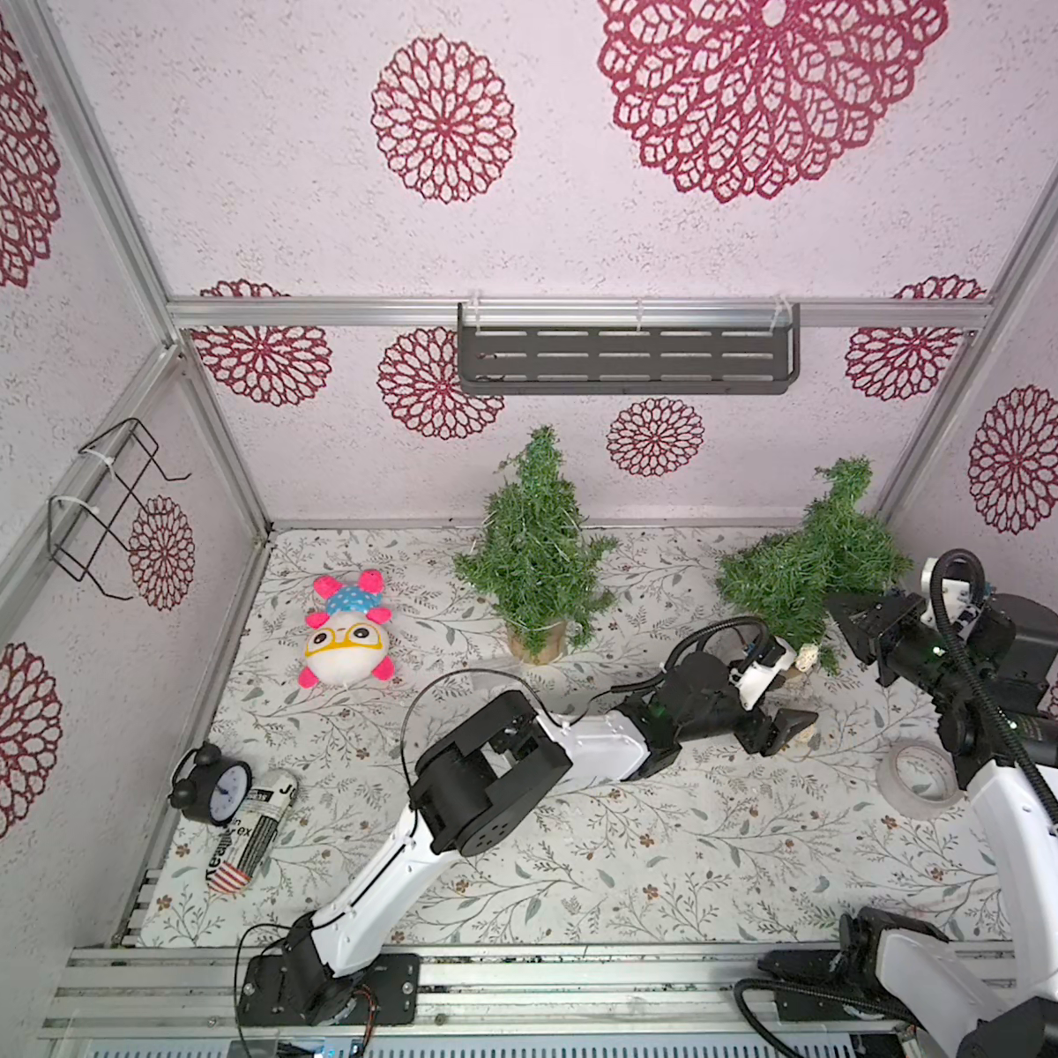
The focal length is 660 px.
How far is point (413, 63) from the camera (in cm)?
73.6
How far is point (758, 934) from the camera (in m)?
0.796
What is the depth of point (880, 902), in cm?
82.0
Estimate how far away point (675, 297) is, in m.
0.948
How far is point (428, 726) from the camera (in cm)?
97.3
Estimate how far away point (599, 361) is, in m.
0.950
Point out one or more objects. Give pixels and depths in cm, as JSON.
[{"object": "black alarm clock", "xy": [196, 773], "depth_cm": 84.4}]
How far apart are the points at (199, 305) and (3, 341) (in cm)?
30.3
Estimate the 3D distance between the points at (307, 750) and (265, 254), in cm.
69.7
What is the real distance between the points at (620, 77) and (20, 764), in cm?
101.3
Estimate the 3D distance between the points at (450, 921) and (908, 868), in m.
0.588
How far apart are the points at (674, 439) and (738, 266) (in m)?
0.306
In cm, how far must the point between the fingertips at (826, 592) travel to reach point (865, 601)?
4.5
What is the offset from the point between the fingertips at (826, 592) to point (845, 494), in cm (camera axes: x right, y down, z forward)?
3.1, -11.5, 2.1
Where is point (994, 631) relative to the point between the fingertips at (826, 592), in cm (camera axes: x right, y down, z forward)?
6.9, 3.3, -17.9
